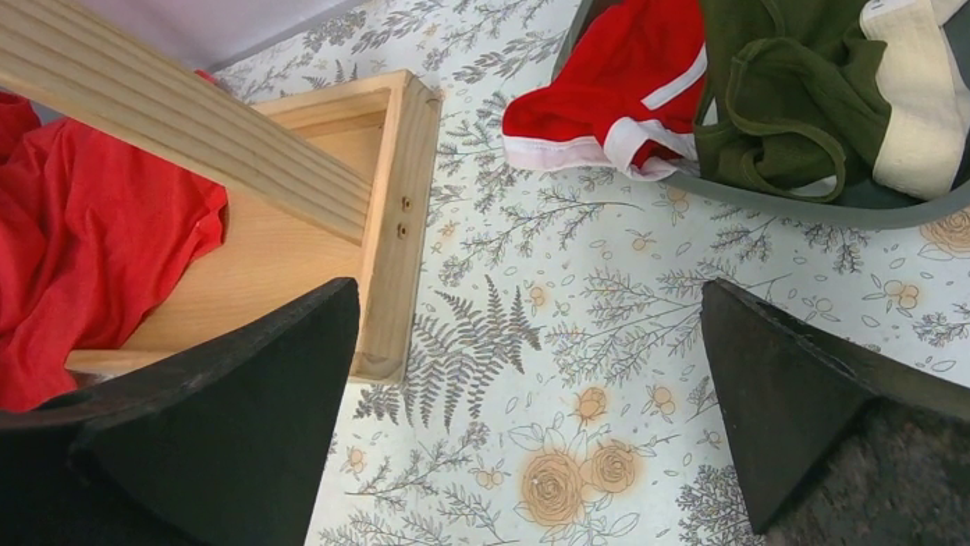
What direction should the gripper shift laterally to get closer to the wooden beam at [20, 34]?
Left.
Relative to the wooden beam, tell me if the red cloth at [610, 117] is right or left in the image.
Right.
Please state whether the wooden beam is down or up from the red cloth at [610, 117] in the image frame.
Up.
